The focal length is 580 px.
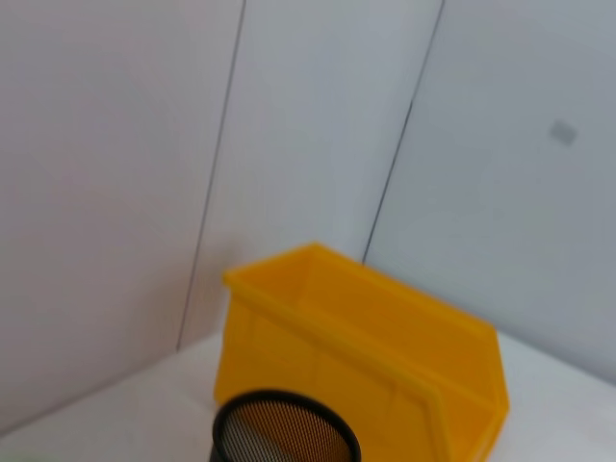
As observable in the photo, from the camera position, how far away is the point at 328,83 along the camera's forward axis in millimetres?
600

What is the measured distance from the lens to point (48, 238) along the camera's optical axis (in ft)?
1.232

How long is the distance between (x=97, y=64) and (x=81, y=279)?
0.493ft

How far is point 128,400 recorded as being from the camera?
463mm

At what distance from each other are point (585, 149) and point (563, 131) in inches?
1.35

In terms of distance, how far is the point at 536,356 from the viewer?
0.716 meters

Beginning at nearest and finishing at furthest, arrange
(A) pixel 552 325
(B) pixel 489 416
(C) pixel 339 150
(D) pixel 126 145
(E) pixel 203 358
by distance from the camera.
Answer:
(D) pixel 126 145, (B) pixel 489 416, (E) pixel 203 358, (C) pixel 339 150, (A) pixel 552 325

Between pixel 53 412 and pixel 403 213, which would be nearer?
pixel 53 412

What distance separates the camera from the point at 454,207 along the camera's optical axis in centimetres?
81.8

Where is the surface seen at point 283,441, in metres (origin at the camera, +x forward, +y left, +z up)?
(0.360, 0.011, -0.127)

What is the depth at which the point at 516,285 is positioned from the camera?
0.793 m

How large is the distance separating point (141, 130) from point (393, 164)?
513 mm

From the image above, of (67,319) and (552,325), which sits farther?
(552,325)

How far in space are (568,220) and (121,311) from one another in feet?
1.834

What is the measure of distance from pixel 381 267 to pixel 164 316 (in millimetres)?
446

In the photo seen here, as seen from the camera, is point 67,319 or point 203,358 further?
point 203,358

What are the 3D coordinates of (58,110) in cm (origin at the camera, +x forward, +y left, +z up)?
(34.4, 14.1, 7.2)

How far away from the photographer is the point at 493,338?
486 mm

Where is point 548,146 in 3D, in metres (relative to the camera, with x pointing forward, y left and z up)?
(0.741, -0.309, 0.109)

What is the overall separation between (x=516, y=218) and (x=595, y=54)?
216 millimetres

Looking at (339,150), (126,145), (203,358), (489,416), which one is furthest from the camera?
(339,150)

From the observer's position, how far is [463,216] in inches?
32.04

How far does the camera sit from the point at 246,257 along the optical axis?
1.948ft
